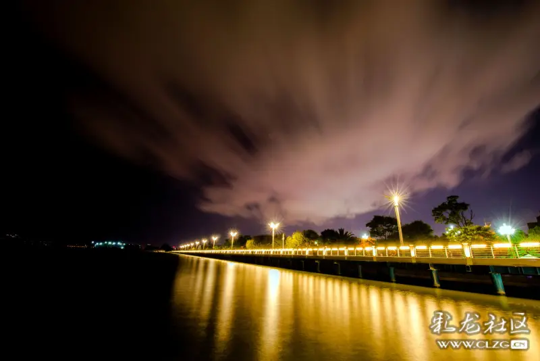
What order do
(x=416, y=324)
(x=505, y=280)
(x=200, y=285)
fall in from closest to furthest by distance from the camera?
(x=416, y=324) → (x=200, y=285) → (x=505, y=280)

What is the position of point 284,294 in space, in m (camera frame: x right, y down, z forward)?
(1.41, 11.05, 24.59)

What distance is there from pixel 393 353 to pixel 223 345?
7.08m

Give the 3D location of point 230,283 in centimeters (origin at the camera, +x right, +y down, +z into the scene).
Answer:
(-524, 1365, 3356)

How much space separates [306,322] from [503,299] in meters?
20.4

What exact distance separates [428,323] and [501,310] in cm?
834

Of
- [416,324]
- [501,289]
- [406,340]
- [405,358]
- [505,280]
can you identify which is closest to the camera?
[405,358]

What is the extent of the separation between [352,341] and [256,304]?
397 inches

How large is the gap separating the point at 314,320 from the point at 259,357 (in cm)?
633

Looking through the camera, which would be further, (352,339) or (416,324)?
(416,324)

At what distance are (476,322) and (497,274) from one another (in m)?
15.0

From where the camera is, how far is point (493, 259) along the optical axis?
22.9m

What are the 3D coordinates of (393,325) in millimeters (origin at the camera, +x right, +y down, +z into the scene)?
(6839, 8039, 14055)

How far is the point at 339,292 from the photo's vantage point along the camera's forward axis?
84.1 feet

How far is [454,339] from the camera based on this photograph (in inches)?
468

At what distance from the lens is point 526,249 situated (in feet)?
91.6

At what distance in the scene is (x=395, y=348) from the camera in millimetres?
10766

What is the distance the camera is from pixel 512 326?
1425 centimetres

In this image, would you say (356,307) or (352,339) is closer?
(352,339)

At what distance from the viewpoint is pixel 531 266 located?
68.7 ft

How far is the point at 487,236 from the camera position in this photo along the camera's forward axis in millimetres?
51312

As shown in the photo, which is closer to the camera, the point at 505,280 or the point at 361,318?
the point at 361,318

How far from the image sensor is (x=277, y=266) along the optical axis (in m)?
69.3
